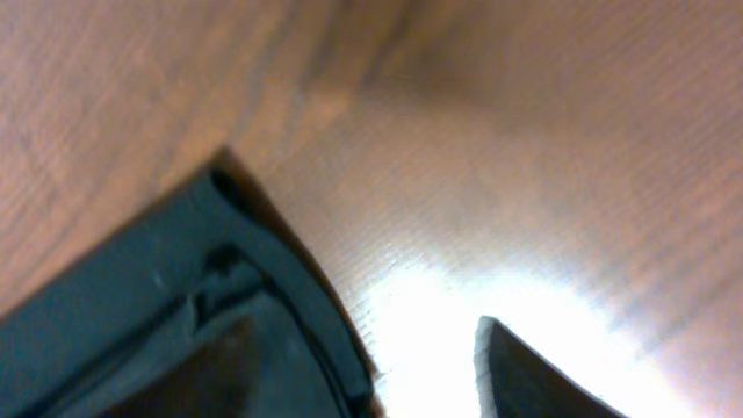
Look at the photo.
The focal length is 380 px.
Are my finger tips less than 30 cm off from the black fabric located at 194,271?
yep
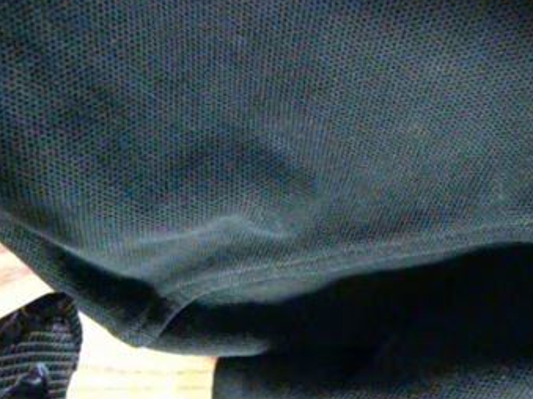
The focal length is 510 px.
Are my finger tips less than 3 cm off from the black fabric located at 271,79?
nope
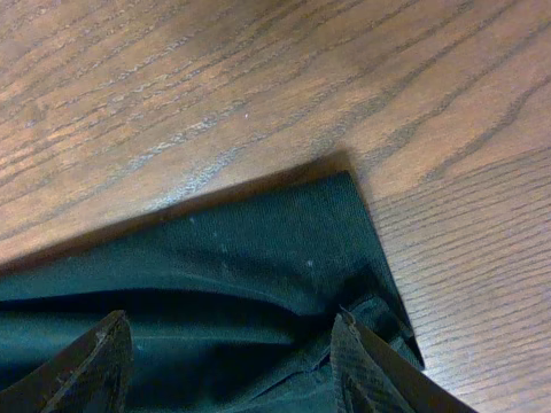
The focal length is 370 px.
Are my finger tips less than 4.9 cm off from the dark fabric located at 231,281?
nope
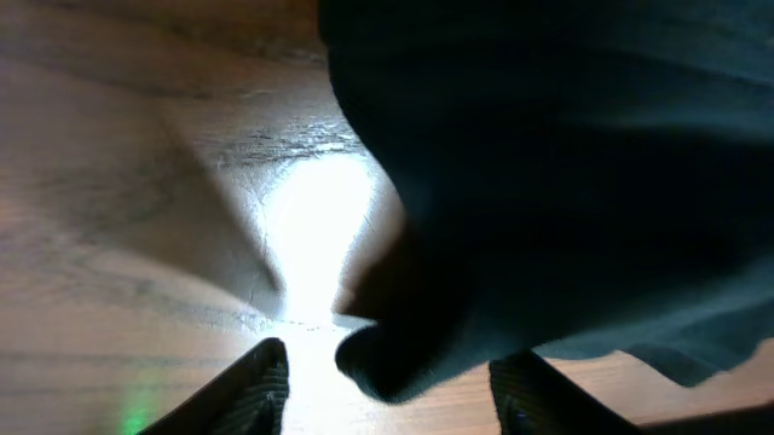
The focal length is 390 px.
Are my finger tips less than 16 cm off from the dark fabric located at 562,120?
yep
